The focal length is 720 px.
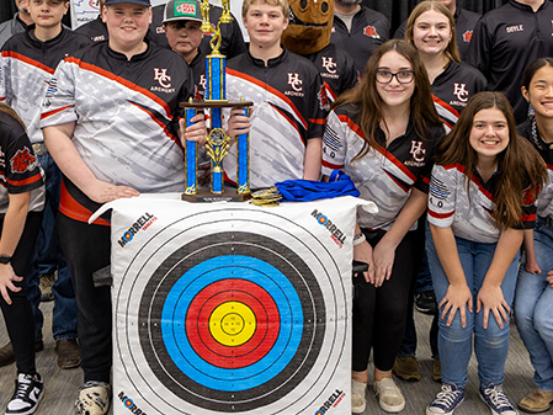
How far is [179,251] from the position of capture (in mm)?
2000

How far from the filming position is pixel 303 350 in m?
2.06

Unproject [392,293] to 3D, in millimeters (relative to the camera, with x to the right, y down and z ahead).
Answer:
(368, 274, 2321)

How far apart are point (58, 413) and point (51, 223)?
1156mm

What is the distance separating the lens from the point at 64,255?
7.72ft

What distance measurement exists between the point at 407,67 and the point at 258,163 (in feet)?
1.79

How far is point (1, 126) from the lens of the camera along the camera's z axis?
2.22 meters

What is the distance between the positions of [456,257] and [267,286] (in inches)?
24.1

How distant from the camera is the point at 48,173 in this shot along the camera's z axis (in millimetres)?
2916

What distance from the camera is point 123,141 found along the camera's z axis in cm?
218

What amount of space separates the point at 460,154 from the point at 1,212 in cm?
147

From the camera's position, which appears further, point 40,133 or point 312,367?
point 40,133

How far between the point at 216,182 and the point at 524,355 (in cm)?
150

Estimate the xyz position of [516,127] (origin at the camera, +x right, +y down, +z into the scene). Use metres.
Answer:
(0.75, -0.25, 2.28)

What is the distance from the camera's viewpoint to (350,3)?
3.18 meters

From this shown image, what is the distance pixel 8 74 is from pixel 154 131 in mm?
1093

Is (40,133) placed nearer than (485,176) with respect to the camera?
No

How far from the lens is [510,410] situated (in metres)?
2.30

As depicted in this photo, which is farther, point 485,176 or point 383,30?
point 383,30

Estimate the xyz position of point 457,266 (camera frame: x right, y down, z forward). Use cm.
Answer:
(56, 18, 224)

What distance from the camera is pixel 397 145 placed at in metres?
2.22
